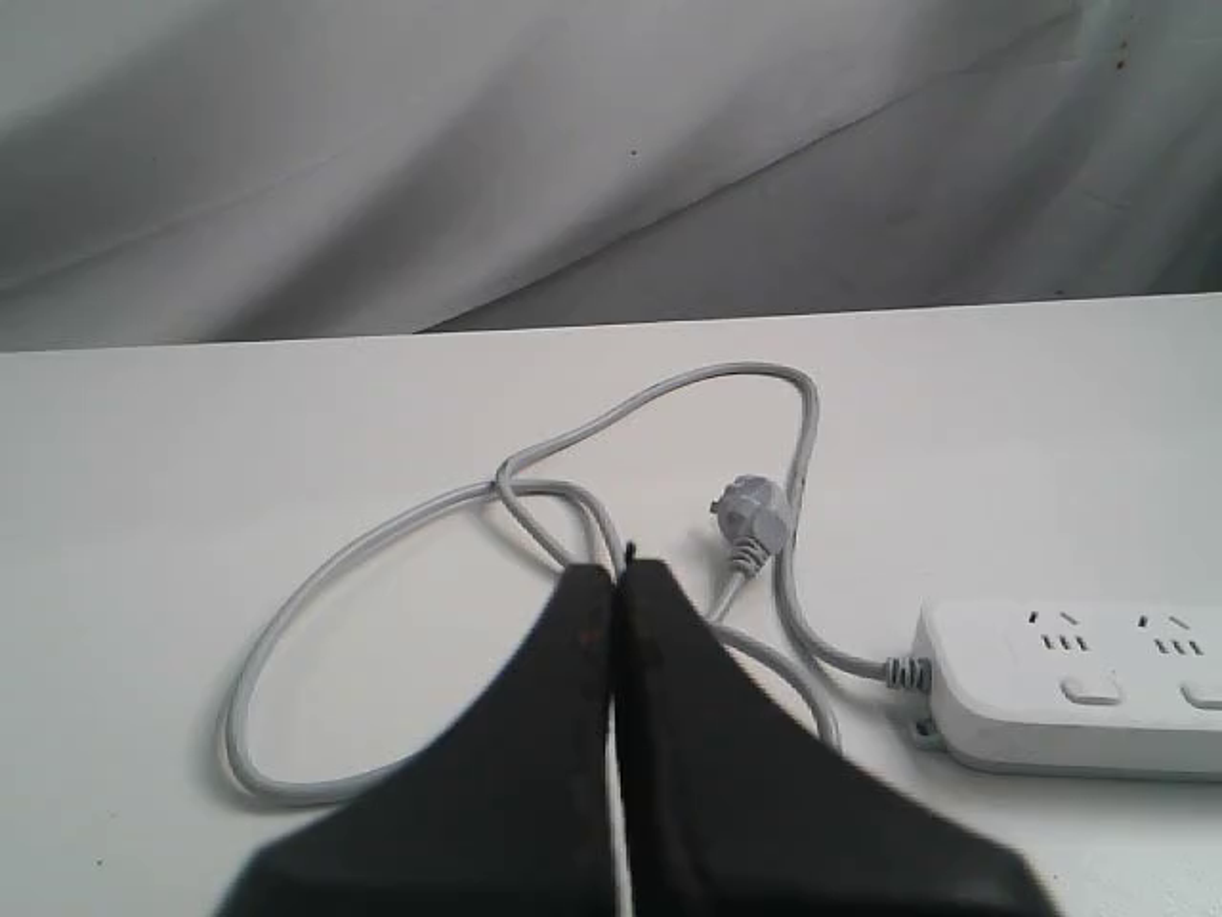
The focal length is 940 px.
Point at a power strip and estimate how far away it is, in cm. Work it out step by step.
Pixel: (1045, 686)
Endpoints: (1066, 772), (1071, 604)
Size in pixels = √((1071 − 1066)² + (772 − 604)²) = 168 px
True size ≈ 6.3 cm
Depth = focal length × true size / size in pixels = 940 × 6.3 / 168 = 35.2 cm
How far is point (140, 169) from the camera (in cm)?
70.7
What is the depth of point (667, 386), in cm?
56.9
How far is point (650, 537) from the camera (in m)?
0.443
